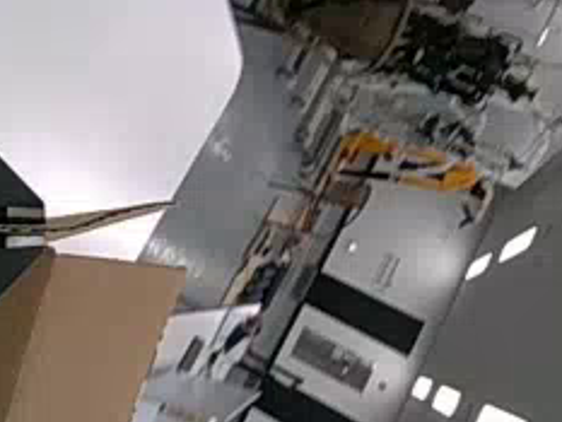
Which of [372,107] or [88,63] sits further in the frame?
[372,107]

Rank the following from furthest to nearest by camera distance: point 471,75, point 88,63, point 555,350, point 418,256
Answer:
point 418,256
point 555,350
point 471,75
point 88,63

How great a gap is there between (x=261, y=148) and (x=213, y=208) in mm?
609

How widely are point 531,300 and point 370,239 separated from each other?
15.132 feet

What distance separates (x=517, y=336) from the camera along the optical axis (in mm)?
5778

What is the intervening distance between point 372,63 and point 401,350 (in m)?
8.883

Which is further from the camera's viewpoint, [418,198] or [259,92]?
[418,198]

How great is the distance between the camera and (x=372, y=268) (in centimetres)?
1031.1

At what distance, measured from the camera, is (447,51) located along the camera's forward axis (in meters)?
2.681

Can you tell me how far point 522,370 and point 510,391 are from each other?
0.245 meters

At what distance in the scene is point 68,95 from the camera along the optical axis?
1.253ft

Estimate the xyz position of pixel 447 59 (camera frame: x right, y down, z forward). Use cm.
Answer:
(84.5, -77.6, 272.9)

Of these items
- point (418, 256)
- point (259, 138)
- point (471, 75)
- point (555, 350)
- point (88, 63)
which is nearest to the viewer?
point (88, 63)

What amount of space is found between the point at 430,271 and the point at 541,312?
4.741m

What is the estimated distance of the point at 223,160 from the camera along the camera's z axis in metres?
3.187

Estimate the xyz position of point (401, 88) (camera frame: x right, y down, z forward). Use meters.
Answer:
(1.073, -1.101, 4.769)

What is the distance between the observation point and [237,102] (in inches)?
116.77

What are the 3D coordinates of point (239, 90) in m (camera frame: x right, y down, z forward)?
(-0.230, -0.667, 2.903)

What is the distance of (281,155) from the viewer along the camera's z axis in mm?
4230

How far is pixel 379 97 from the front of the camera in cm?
507.1

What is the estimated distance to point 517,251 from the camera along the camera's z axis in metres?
7.463

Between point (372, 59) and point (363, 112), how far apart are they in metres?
3.480

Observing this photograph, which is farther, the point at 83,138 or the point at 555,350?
the point at 555,350
